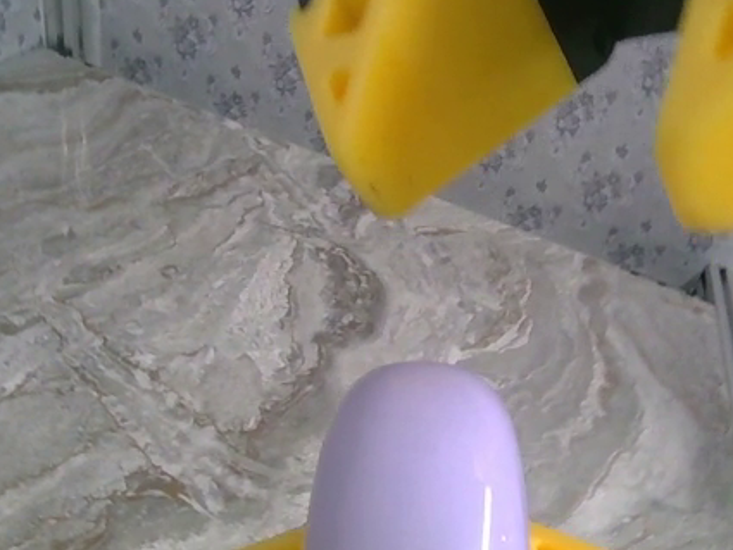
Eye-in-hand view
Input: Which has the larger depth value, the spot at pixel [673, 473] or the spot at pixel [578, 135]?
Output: The spot at pixel [578, 135]
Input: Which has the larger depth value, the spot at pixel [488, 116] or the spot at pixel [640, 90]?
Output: The spot at pixel [640, 90]
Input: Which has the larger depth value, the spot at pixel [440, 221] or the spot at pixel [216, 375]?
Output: The spot at pixel [440, 221]
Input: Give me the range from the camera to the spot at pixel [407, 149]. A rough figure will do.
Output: About 104 mm
